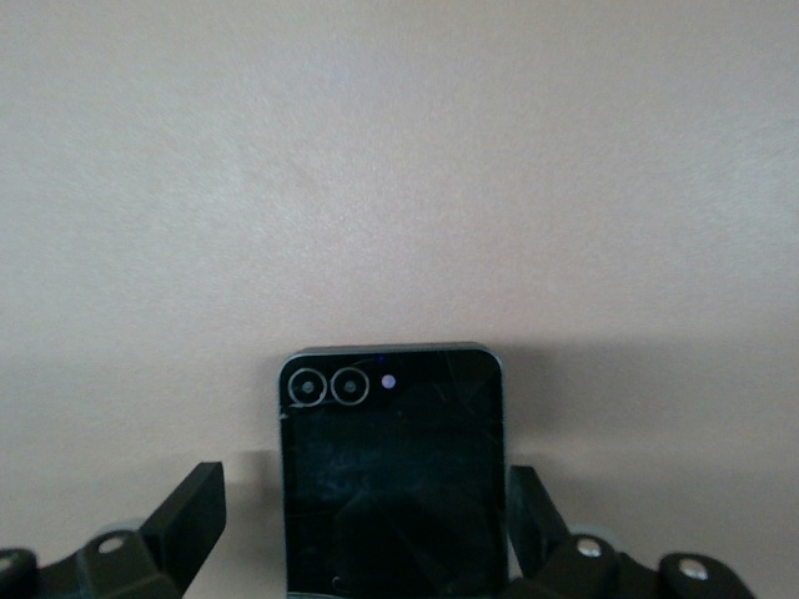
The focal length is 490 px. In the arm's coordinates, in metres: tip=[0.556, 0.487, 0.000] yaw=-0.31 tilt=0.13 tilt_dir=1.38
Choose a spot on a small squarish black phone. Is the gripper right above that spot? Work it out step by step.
Small squarish black phone: at (392, 431)
Where the gripper would land: (370, 477)
Offset right in the image ~ 0.007 m
Offset up in the image ~ 0.019 m
Image right, in the arm's axes = (cos(yaw), sin(yaw)) = (cos(-0.31), sin(-0.31)) = (0.952, -0.305)
Image up, in the arm's axes = (-sin(yaw), cos(yaw)) = (0.305, 0.952)
Move = offset right * image right + offset up * image up = 0.007 * (0.952, -0.305) + 0.019 * (0.305, 0.952) = (0.012, 0.016) m
New position = tip + move = (0.556, 0.487) + (0.012, 0.016) = (0.568, 0.503) m
Length of the move = sqrt(0.012**2 + 0.016**2) = 0.02000 m
Lined up (within 0.02 m)? 0.02000 >= 0.02, so no
